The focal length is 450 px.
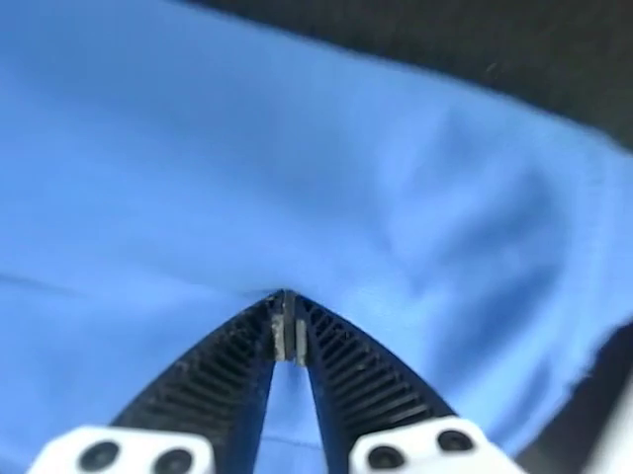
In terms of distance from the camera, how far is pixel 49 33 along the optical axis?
0.118 m

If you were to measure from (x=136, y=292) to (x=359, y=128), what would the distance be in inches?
3.14

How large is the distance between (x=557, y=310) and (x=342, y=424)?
0.090 metres

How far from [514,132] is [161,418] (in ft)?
0.379

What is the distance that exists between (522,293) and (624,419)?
0.062 metres

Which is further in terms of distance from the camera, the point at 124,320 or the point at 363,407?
the point at 124,320

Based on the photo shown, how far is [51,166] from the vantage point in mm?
124

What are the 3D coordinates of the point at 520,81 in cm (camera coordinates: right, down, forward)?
(6.1, -4.4, 13.2)

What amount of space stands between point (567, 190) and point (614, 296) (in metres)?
0.038

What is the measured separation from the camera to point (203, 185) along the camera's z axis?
0.416ft

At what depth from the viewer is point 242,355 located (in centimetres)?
10.3

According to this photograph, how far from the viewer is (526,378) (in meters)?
0.143

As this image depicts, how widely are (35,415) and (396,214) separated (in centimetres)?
12.5

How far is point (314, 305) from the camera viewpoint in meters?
0.123

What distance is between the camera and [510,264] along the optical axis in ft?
0.447

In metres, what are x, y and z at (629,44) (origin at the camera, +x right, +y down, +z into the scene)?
(0.092, -0.054, 0.130)

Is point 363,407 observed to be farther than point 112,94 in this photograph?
No

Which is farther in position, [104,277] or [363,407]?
[104,277]

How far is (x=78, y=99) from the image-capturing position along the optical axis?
0.121 meters

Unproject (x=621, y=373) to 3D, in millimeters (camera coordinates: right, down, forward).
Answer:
(103, 48, 149)

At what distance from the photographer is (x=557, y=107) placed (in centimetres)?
13.3
